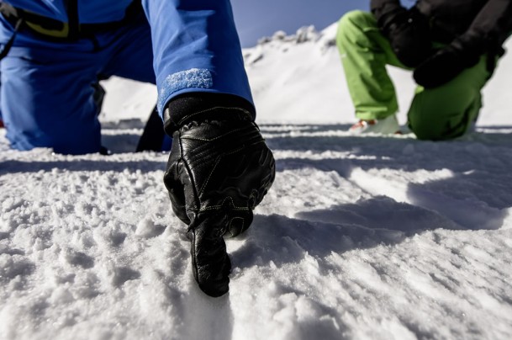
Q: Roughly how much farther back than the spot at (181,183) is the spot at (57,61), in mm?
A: How much farther the spot at (57,61) is than the spot at (181,183) from the camera: 725 millimetres.
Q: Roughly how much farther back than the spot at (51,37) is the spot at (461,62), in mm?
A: How much farther the spot at (461,62) is than the spot at (51,37) from the camera: 190 millimetres.
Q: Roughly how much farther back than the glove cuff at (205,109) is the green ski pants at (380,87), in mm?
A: How much farther the green ski pants at (380,87) is than the glove cuff at (205,109) from the camera: 1142 millimetres.
